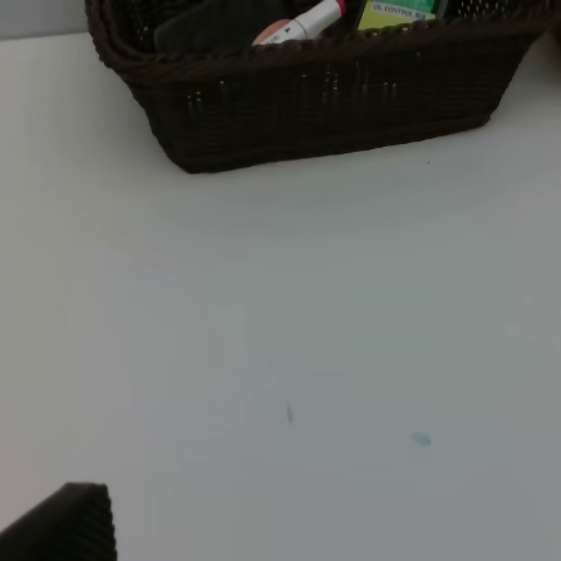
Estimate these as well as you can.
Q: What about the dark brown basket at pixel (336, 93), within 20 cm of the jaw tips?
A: Nope
